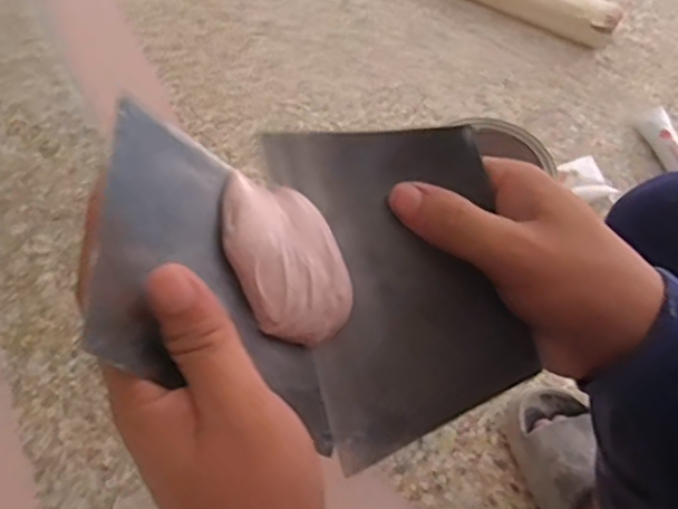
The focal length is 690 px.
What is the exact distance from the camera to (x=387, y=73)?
1.213 m

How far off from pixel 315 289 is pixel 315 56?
1.015m

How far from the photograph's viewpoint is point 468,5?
4.179ft

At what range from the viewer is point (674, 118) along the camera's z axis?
1.126m

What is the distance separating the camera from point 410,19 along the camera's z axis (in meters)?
1.281

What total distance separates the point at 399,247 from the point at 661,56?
1.100 meters

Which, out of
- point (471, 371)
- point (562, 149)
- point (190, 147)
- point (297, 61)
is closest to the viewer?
point (190, 147)

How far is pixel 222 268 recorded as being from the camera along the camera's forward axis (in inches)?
10.55

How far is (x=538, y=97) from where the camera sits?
115.2cm

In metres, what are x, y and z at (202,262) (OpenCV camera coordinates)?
(-0.052, 0.003, 0.261)

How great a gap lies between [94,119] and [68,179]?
148mm

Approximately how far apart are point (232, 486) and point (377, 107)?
100.3 centimetres

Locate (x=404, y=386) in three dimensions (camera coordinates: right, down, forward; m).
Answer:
(0.028, 0.057, 0.299)

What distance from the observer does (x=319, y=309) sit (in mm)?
276

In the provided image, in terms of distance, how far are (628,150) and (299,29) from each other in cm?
60.3

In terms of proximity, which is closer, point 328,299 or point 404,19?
point 328,299

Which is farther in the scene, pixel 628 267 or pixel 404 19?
pixel 404 19

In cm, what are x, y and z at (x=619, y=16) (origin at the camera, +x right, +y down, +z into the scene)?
(48.2, -41.0, 119.5)

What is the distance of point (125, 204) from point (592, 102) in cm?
107.2

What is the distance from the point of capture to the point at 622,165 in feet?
3.544

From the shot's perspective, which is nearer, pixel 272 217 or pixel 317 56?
pixel 272 217

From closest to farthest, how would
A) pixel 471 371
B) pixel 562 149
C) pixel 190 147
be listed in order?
pixel 190 147, pixel 471 371, pixel 562 149

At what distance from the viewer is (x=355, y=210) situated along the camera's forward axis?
0.997 feet
